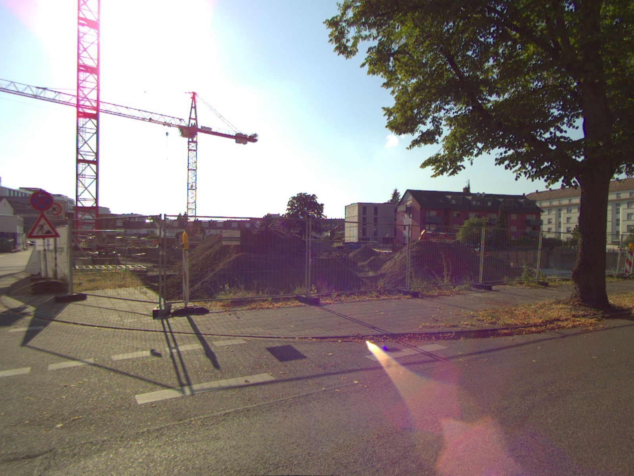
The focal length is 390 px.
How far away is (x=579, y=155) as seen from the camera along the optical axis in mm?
9920

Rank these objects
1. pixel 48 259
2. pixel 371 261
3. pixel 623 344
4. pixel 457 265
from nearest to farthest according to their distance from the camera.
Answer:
pixel 623 344, pixel 48 259, pixel 457 265, pixel 371 261

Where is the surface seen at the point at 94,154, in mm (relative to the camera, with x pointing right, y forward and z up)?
(-23292, 39827, 8407)

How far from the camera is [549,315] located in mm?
8590

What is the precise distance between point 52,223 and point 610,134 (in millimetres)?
17430

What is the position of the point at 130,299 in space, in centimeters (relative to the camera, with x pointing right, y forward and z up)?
(-454, 924, -143)

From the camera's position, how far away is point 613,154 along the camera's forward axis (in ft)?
33.2

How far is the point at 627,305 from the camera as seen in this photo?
10.4 metres

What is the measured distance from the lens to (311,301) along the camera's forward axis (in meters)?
9.37

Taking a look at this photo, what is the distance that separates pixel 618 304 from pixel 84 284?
1512 cm

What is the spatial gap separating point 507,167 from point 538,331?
16.1 feet

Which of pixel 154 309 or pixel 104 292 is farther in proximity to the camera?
pixel 104 292

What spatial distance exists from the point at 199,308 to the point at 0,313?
392 cm

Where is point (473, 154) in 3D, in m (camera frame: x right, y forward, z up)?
(4.82, 12.31, 2.48)

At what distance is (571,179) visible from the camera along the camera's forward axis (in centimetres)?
1003

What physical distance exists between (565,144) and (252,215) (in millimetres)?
7725

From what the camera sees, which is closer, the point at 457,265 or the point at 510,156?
the point at 510,156

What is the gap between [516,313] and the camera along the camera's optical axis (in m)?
8.79

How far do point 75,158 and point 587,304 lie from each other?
41960 mm

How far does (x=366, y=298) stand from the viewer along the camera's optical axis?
33.1 feet

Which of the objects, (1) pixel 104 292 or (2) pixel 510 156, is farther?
(1) pixel 104 292

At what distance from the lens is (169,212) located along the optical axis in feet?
26.5

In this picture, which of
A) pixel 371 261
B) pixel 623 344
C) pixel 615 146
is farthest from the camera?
pixel 371 261
